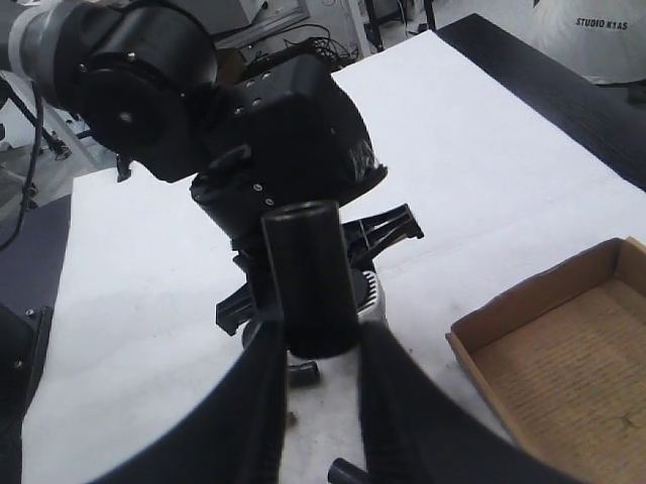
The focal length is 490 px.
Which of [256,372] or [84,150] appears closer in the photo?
[256,372]

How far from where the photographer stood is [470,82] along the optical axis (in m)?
0.631

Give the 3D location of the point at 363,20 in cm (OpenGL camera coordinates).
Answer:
(17.3, 84.4, -211.7)

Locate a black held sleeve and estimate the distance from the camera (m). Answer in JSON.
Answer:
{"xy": [303, 271], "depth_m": 0.111}

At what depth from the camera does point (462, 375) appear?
14.52 inches

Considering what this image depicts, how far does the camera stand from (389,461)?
83mm

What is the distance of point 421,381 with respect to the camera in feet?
0.289

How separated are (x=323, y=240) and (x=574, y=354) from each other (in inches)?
12.38

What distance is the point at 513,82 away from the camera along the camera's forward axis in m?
0.604

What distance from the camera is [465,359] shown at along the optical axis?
0.333 m

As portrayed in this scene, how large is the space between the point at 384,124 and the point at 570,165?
0.749ft

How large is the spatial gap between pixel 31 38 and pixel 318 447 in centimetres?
31.7

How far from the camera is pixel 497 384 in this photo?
355mm

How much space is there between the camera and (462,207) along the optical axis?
0.486 m

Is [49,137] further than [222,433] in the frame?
Yes

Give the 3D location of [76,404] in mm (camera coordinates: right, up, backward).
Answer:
(-229, -173, -464)

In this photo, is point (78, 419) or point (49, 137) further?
point (49, 137)

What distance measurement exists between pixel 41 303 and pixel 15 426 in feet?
0.537
